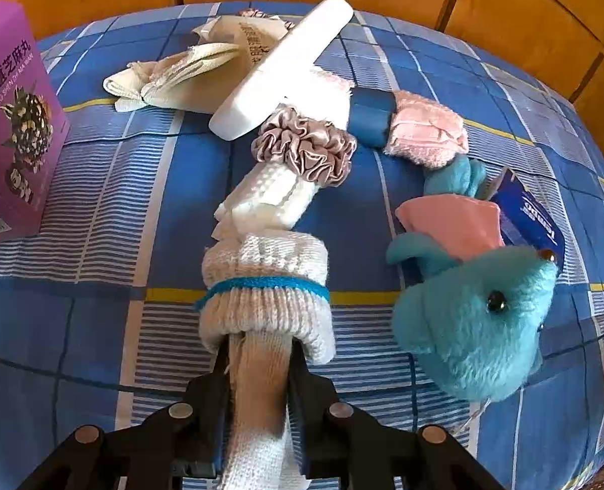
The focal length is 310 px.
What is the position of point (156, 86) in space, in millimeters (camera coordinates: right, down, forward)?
(-90, -107, 167)

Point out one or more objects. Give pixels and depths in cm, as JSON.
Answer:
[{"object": "folded cream cloth", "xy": [170, 75], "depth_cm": 15.9}, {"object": "satin scrunchie", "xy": [306, 147], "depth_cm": 14.6}, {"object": "pink towel roll", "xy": [424, 132], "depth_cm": 17.2}, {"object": "white sock", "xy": [276, 195], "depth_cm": 14.7}, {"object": "knitted white glove", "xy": [261, 320], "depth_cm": 10.4}, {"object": "long white case", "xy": [280, 69], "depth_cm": 12.6}]

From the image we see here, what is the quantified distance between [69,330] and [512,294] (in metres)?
0.201

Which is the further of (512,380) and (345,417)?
(512,380)

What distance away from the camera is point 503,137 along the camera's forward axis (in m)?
0.244

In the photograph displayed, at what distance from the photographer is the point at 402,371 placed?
136 mm

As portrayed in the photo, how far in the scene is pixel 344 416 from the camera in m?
0.074

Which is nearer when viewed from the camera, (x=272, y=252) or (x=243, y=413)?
(x=243, y=413)

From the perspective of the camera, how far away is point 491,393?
0.098 metres

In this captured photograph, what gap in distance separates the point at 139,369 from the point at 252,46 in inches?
8.39

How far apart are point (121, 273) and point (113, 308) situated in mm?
19

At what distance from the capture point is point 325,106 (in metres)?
0.170

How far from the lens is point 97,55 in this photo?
0.223m

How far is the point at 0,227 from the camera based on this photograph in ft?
0.380

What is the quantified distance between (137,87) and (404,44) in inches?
11.36

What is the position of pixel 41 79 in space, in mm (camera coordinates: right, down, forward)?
(-161, -115, 124)

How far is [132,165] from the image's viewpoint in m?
0.168

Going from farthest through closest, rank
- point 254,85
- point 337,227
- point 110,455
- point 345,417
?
1. point 337,227
2. point 254,85
3. point 345,417
4. point 110,455
